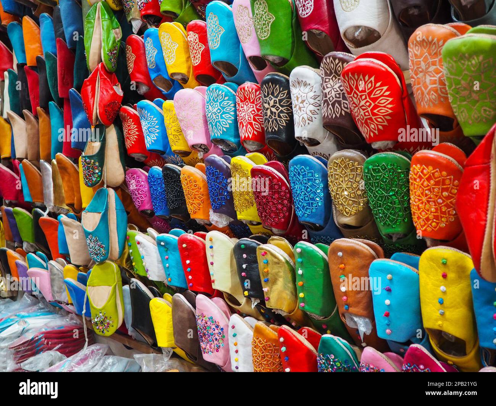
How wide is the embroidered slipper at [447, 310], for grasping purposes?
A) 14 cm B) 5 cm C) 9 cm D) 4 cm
C
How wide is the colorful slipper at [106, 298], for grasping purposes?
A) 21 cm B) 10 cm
B
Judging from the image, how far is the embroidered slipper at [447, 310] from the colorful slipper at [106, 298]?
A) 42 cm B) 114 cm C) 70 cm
B
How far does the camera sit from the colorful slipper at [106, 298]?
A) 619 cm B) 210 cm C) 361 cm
B
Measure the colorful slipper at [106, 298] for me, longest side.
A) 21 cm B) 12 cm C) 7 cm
A
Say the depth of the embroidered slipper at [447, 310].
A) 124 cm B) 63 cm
A
